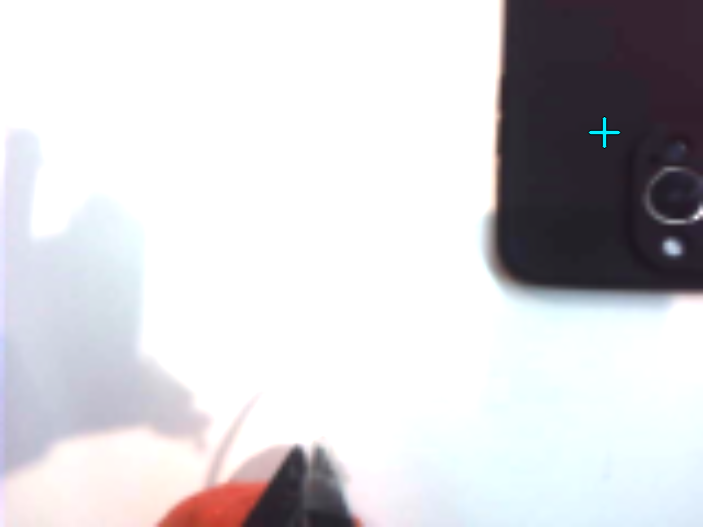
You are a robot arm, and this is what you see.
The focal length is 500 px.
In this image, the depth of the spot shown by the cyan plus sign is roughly thirteen centimetres.
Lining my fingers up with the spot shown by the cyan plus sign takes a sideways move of seven centimetres to the right.
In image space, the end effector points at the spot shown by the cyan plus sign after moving up.
